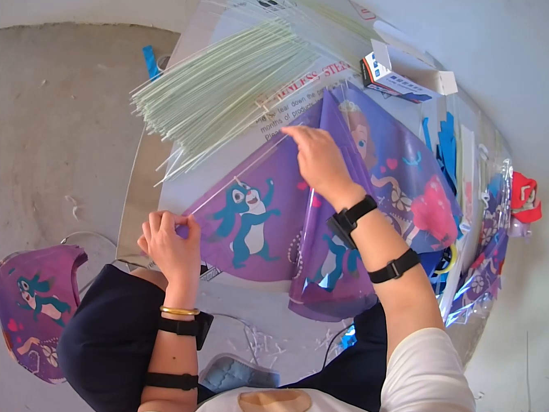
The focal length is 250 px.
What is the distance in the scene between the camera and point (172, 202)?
0.415m

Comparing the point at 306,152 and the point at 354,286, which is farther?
the point at 354,286

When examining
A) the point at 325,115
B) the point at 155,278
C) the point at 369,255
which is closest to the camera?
the point at 369,255

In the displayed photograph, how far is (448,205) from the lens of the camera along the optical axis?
0.526m

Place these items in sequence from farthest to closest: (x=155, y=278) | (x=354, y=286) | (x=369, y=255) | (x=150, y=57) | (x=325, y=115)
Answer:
(x=150, y=57)
(x=354, y=286)
(x=325, y=115)
(x=155, y=278)
(x=369, y=255)

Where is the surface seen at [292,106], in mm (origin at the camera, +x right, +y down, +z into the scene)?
(37, -200, 477)

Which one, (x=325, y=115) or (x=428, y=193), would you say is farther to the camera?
(x=428, y=193)

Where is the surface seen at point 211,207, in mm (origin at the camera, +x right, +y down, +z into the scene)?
(-111, 4, 436)

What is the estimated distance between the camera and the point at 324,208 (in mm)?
486

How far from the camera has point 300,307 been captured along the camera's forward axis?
1.615 ft

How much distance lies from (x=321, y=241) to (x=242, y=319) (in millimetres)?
643

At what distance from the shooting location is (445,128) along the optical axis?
0.648 m

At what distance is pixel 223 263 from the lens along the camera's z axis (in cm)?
44.7

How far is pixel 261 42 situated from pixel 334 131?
24.4cm

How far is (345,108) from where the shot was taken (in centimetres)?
49.7

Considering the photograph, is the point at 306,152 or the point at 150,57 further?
the point at 150,57

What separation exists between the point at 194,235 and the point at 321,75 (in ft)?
1.392

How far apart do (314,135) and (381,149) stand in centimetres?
23.3

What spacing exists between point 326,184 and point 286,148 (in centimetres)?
13.6

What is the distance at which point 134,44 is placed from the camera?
0.765 m

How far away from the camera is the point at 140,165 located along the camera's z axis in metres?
0.397

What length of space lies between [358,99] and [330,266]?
1.218 feet

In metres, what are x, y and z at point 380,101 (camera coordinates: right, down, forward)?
(0.268, -0.258, 0.549)
